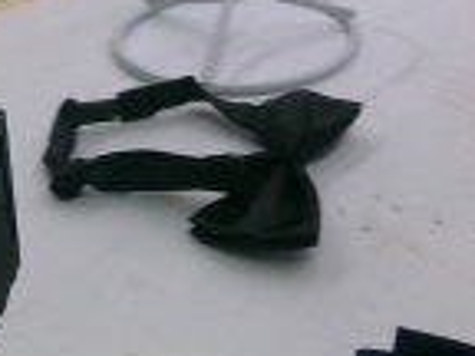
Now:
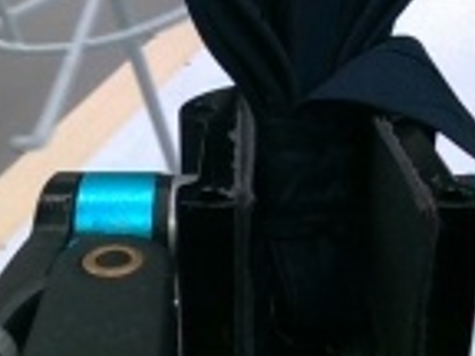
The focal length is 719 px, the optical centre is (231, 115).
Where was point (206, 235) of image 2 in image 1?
on the gripper
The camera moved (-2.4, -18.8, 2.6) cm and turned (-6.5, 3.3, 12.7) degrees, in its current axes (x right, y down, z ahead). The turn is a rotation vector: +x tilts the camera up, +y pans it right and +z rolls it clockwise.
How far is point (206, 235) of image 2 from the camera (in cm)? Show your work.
Match in image 1: it moves with the camera, so can't triangulate
Depth ~ 7.8 cm
